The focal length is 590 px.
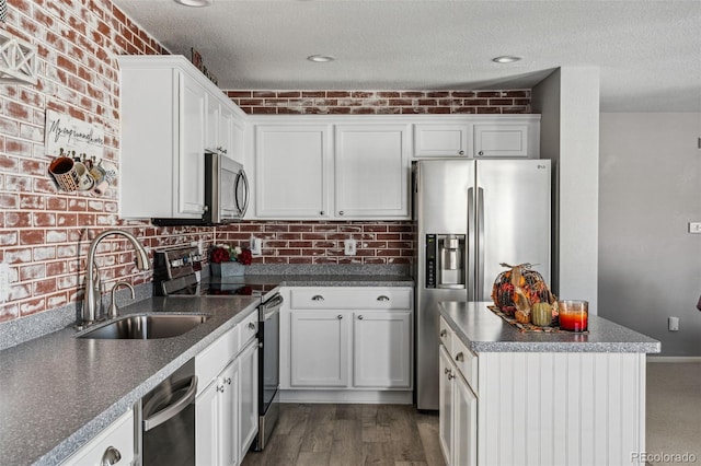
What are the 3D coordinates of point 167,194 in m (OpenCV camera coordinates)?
(-0.89, -0.19, 2.86)

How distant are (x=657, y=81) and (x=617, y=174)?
4.48 feet

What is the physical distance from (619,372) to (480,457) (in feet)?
1.92

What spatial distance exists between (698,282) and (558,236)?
8.19 ft

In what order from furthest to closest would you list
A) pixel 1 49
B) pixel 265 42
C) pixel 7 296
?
1. pixel 265 42
2. pixel 7 296
3. pixel 1 49

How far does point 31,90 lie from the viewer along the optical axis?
2127 millimetres

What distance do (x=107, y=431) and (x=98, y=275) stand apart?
1.18m

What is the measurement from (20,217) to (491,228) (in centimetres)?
283

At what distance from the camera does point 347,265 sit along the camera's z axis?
469cm

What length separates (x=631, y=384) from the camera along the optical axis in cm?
212

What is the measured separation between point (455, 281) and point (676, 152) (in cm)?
299

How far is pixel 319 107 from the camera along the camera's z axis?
185 inches

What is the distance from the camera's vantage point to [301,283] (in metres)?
4.17

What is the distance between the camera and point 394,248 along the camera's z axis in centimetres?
469

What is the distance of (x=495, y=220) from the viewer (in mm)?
3967

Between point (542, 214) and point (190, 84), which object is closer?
point (190, 84)

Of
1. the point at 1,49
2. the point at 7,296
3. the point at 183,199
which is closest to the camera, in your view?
the point at 1,49

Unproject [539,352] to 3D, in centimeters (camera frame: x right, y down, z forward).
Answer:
(68, 43, 212)

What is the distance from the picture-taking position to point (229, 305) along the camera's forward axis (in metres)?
2.92

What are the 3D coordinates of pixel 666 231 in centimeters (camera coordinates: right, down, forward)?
(299, -2, 559)

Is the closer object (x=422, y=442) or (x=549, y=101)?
(x=422, y=442)

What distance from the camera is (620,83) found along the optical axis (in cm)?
442
